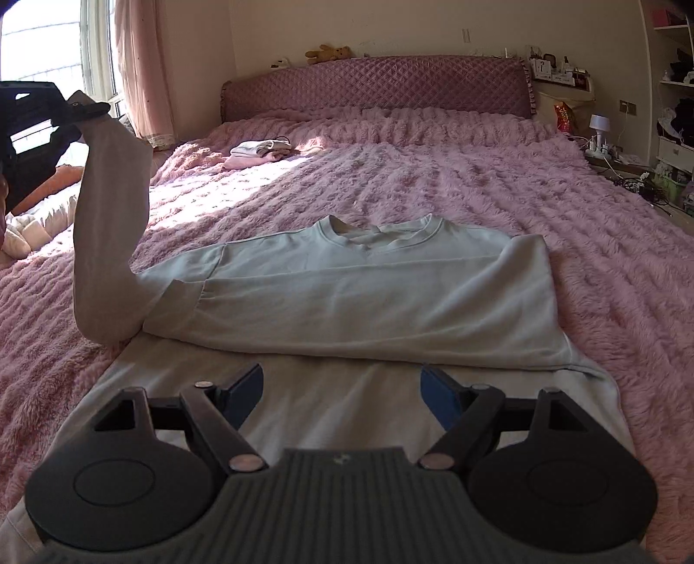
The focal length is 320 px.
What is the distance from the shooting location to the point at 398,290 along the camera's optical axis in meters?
0.35

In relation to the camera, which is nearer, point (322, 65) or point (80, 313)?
point (80, 313)

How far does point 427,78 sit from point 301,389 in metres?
1.95

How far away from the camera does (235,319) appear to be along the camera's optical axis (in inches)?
13.02

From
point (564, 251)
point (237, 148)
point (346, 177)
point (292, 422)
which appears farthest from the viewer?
point (237, 148)

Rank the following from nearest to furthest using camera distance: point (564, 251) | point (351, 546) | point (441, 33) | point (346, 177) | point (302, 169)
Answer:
point (351, 546) → point (564, 251) → point (346, 177) → point (302, 169) → point (441, 33)

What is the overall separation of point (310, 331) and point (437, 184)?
559 millimetres

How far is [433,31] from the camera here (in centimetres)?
158.3

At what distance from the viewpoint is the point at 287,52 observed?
188.4 centimetres

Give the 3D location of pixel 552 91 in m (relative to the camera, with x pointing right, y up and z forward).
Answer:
(1.271, 1.205, 1.377)

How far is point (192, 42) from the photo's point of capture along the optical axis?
1478 millimetres

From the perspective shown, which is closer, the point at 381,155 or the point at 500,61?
the point at 381,155

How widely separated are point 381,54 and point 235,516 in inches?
94.54

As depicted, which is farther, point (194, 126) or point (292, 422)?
point (194, 126)

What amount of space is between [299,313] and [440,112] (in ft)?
5.49

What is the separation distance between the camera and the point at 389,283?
36.5 cm

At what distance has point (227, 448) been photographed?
60mm

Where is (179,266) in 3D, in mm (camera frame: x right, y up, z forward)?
(-252, 39, 460)

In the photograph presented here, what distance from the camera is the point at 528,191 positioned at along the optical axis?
634 millimetres

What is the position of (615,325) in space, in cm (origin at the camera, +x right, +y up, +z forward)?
(28.3, -3.5, 24.7)

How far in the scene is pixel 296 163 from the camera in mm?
1150

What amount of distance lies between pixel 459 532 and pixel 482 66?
2.12m

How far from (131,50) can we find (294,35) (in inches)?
47.29
